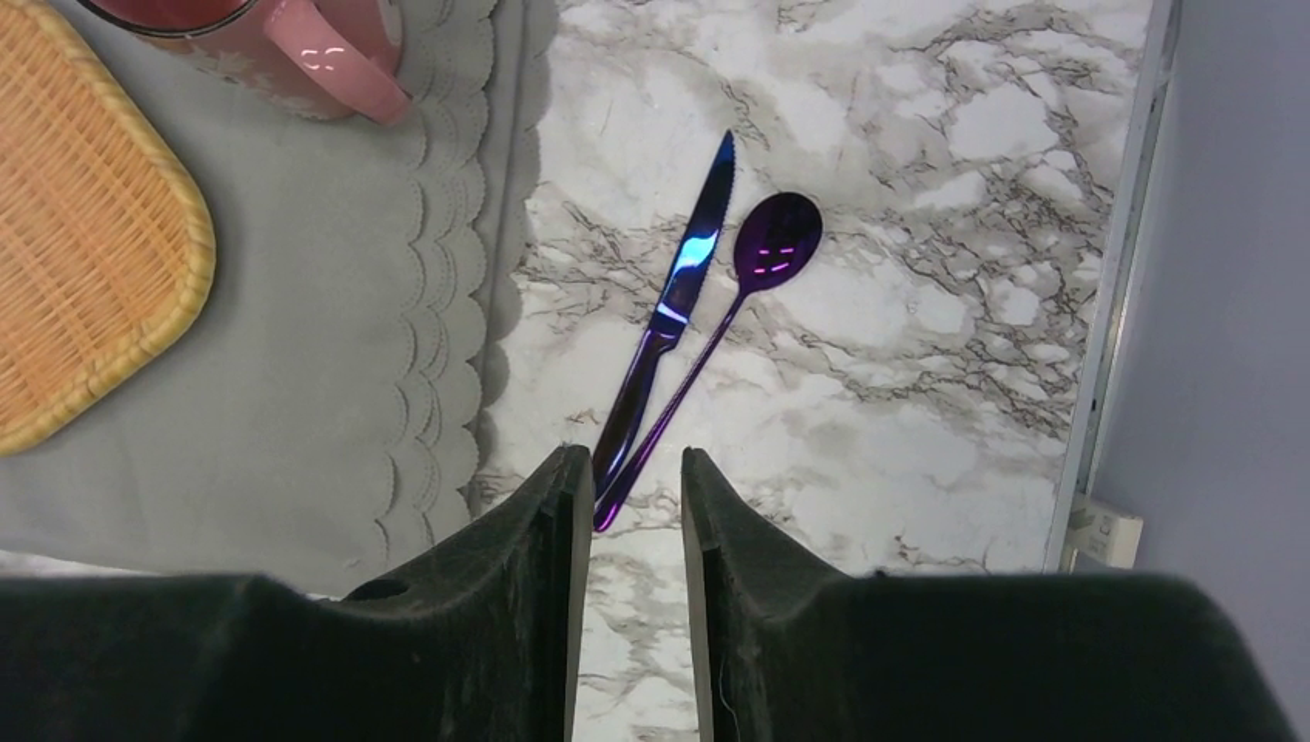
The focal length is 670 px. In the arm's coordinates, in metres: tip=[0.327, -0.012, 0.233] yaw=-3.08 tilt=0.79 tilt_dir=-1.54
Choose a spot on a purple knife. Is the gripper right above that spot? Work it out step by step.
Purple knife: at (671, 317)
Spot straight below the gripper: (641, 378)
Gap right in the picture ≈ 0.017 m
Gap up in the picture ≈ 0.033 m
Picture right, in the arm's axes = (cos(yaw), sin(yaw)) = (cos(-3.08), sin(-3.08)) = (-0.998, -0.062)
Picture up, in the arm's axes = (-sin(yaw), cos(yaw)) = (0.062, -0.998)
Move = gap right · picture right + gap up · picture up = 0.017 · (-0.998, -0.062) + 0.033 · (0.062, -0.998) = (-0.015, -0.034) m
New position = tip + move = (0.327, -0.012) + (-0.015, -0.034) = (0.312, -0.046) m
Length of the move = √((-0.015)² + (-0.034)²) = 0.037 m
Lined up (within 0.02 m)? 0.037 ≥ 0.02, so no
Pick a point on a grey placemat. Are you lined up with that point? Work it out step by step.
Grey placemat: at (275, 456)
Spot straight below the gripper: (641, 378)
Gap right in the picture ≈ -0.196 m
Gap up in the picture ≈ -0.039 m
Picture right, in the arm's axes = (cos(yaw), sin(yaw)) = (cos(-3.08), sin(-3.08)) = (-0.998, -0.062)
Picture up, in the arm's axes = (-sin(yaw), cos(yaw)) = (0.062, -0.998)
Move = gap right · picture right + gap up · picture up = -0.196 · (-0.998, -0.062) + (-0.039) · (0.062, -0.998) = (0.193, 0.051) m
New position = tip + move = (0.327, -0.012) + (0.193, 0.051) = (0.520, 0.039) m
Length of the move = √(0.193² + 0.051²) = 0.200 m
Lined up (within 0.02 m)? 0.200 ≥ 0.02, so no
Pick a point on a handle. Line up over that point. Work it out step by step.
Handle: at (339, 68)
Spot straight below the gripper: (641, 378)
Gap right in the picture ≈ -0.107 m
Gap up in the picture ≈ 0.123 m
Picture right, in the arm's axes = (cos(yaw), sin(yaw)) = (cos(-3.08), sin(-3.08)) = (-0.998, -0.062)
Picture up, in the arm's axes = (-sin(yaw), cos(yaw)) = (0.062, -0.998)
Move = gap right · picture right + gap up · picture up = -0.107 · (-0.998, -0.062) + 0.123 · (0.062, -0.998) = (0.114, -0.116) m
New position = tip + move = (0.327, -0.012) + (0.114, -0.116) = (0.441, -0.128) m
Length of the move = √(0.114² + (-0.116)²) = 0.163 m
Lined up to begin with (within 0.02 m)? 0.163 ≥ 0.02, so no
